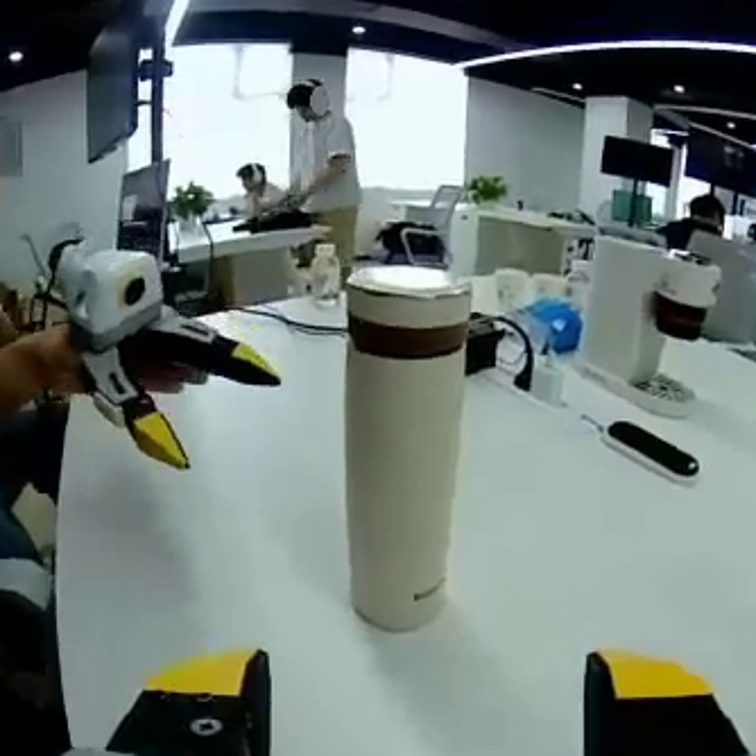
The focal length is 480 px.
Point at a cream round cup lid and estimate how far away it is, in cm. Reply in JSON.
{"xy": [413, 281], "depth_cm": 21.6}
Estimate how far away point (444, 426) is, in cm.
24.6
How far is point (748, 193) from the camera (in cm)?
259.6
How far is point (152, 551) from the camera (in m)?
0.357
